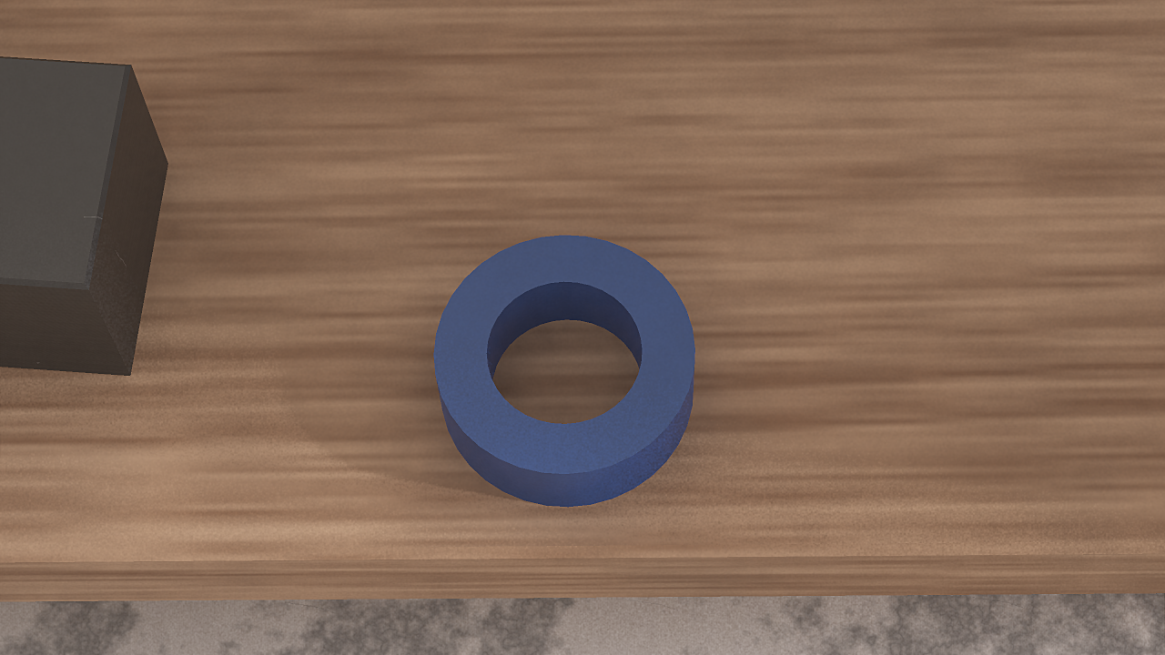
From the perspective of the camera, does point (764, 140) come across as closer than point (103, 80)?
No

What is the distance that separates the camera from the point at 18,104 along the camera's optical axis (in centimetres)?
50.0

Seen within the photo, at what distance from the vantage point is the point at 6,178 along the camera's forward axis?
49.3 centimetres

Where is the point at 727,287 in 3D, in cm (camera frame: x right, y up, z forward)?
(3.1, 0.9, 52.8)

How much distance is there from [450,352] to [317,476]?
0.131 ft

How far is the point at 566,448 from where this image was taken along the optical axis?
0.493 meters

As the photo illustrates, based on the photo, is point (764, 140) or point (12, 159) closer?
point (12, 159)

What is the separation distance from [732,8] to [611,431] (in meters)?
0.117

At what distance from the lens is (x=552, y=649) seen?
1.178 meters

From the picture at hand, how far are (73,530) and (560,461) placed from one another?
104 millimetres

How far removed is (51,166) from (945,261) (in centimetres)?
19.0

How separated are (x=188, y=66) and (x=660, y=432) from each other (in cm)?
14.6

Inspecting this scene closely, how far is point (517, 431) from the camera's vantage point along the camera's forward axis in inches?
19.49

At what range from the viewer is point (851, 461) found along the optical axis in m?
0.511

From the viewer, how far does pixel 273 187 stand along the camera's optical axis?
541 millimetres

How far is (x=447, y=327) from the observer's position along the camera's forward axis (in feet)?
1.658

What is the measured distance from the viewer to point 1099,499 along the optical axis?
0.506 metres

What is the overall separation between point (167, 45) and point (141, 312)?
68 mm

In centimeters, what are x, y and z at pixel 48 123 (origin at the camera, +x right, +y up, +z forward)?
(-10.9, 4.2, 49.8)

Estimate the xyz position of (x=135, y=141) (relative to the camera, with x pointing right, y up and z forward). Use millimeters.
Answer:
(-94, 39, 512)
